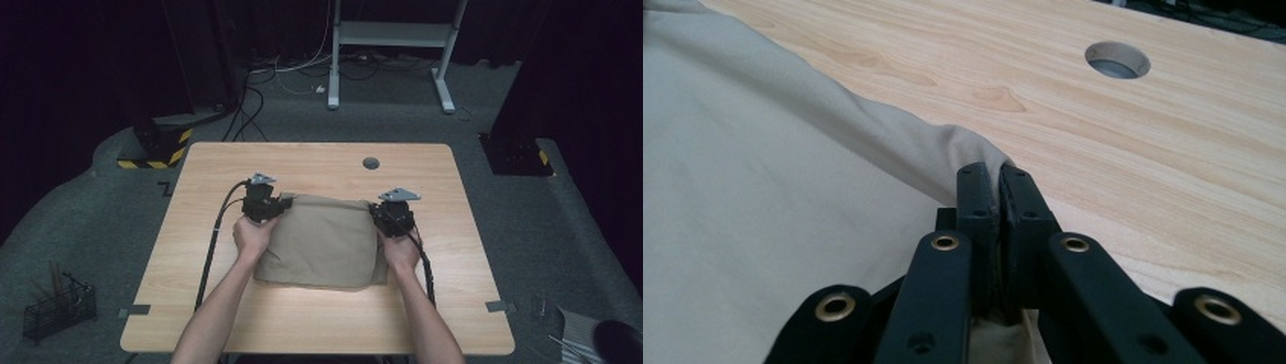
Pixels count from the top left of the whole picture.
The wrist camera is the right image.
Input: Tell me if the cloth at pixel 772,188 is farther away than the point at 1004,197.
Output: Yes.
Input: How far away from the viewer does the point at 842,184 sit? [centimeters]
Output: Approximately 16.1 cm.
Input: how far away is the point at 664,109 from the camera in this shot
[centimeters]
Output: Approximately 17.4 cm.
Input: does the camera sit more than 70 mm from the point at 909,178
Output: Yes.
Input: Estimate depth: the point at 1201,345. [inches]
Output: Approximately 2.0 in.
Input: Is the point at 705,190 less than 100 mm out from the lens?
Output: No.
